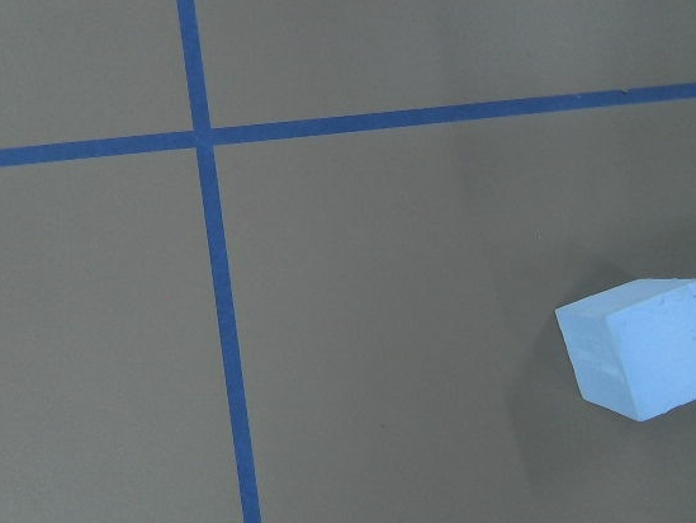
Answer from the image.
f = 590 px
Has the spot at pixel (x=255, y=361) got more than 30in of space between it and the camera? No.
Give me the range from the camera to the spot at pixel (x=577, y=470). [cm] 37.3cm.
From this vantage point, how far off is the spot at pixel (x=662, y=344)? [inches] 12.4in.
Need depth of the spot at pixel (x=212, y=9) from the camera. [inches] 13.7in.
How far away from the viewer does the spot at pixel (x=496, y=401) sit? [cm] 36.7cm.
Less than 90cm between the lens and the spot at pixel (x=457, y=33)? Yes.
